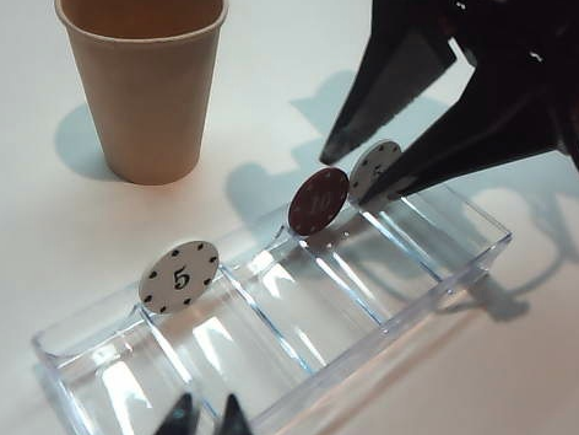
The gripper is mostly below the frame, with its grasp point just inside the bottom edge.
Input: I need the approach-axis distance from the fingertips to the cup located at (144,22). In m, please. Answer in JSON.
Output: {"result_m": 0.226}
Input: For the cup located at (144,22), what's the left/right correction for the gripper in m? Answer in JSON. Use signs: + is right.
Output: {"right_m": -0.053}
Input: Hand frame: the cup located at (144,22)'s up/down offset from the tool axis in m? Answer in JSON. Use signs: + is up.
Output: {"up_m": 0.017}
